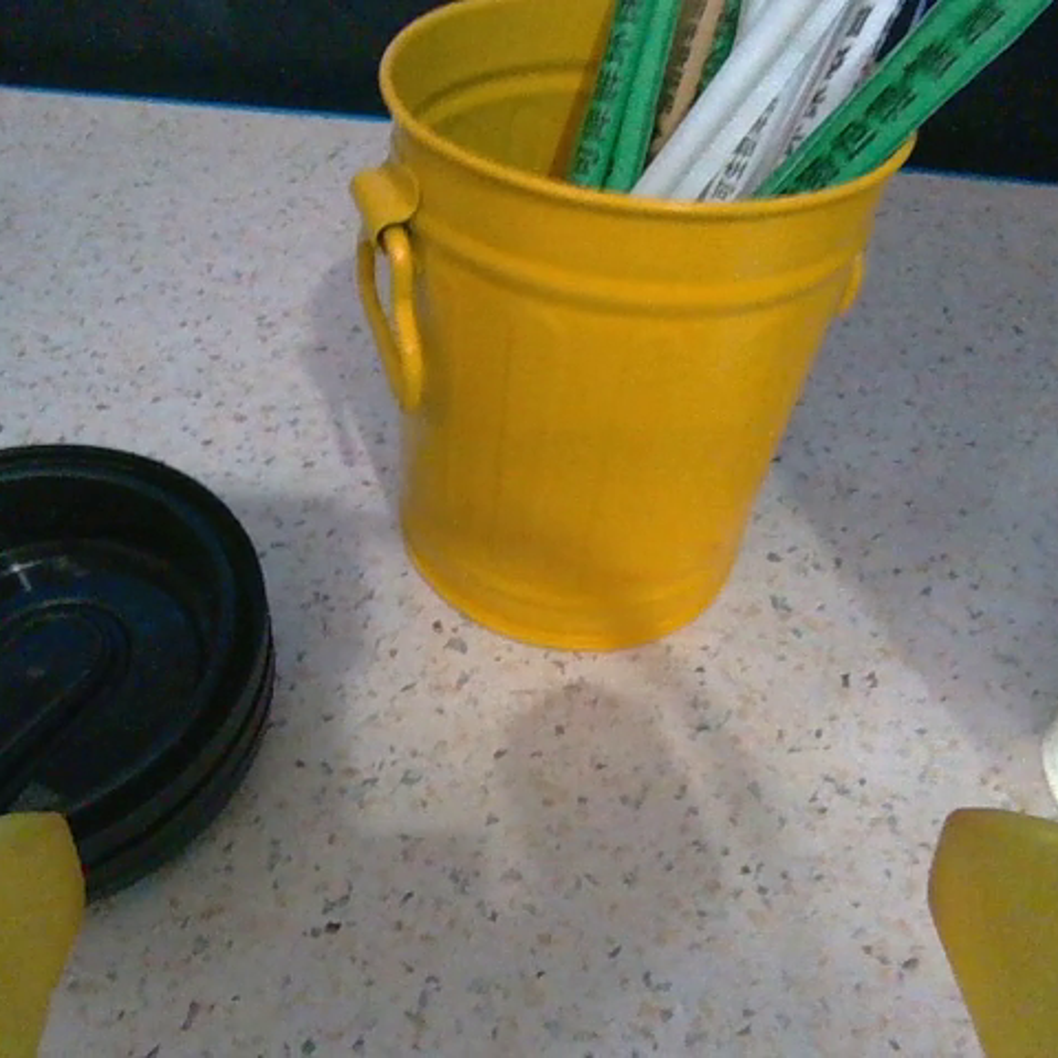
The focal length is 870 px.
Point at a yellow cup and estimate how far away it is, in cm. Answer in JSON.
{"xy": [598, 353], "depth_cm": 14.4}
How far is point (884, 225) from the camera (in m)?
0.362
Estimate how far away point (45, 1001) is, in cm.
8.8
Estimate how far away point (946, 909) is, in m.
0.091
